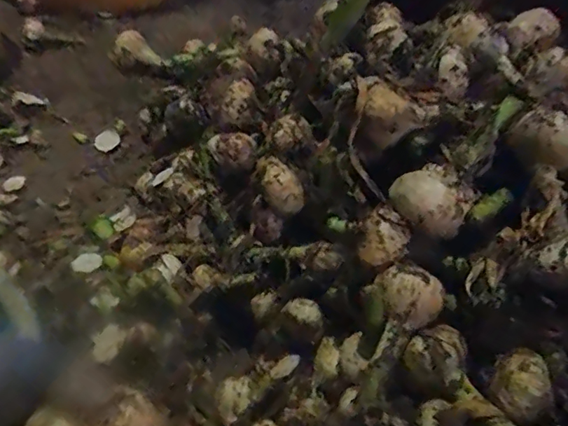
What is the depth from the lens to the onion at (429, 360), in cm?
36.5
